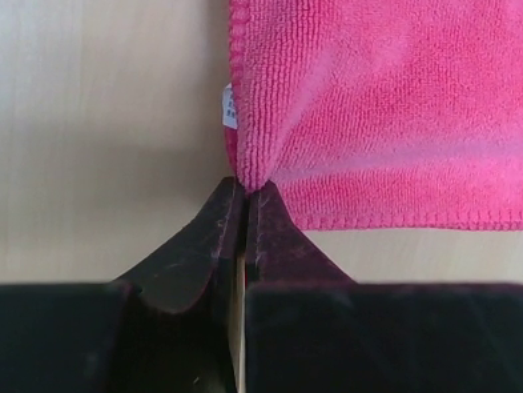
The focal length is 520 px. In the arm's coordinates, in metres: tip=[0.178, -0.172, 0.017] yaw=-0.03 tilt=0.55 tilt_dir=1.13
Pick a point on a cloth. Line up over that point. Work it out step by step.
Cloth: at (466, 4)
Going straight down, the gripper lands at: (244, 178)
Offset right in the image ≈ 0.067 m
Offset up in the image ≈ 0.048 m
Image right, in the arm's axes = (cos(yaw), sin(yaw)) = (cos(-0.03), sin(-0.03)) = (1.000, -0.030)
Image up, in the arm's axes = (-sin(yaw), cos(yaw)) = (0.030, 1.000)
Move = offset right * image right + offset up * image up = 0.067 * (1.000, -0.030) + 0.048 * (0.030, 1.000) = (0.068, 0.046) m
Target = tip + move = (0.178, -0.172) + (0.068, 0.046) = (0.246, -0.126) m
Distance to move = sqrt(0.068^2 + 0.046^2) = 0.082 m
Already lined up (within 0.02 m)? 0.082 >= 0.02, so no
